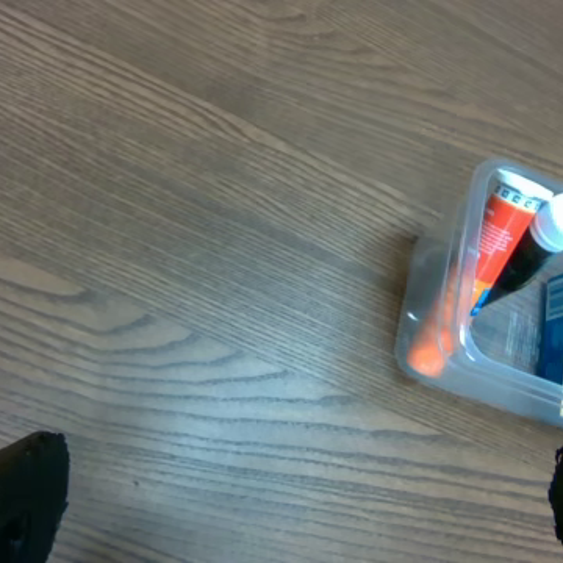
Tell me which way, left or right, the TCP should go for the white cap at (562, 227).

right

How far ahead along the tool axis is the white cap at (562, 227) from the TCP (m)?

0.205

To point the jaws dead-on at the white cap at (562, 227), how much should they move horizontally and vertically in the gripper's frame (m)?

0.146 right and 0.028 down

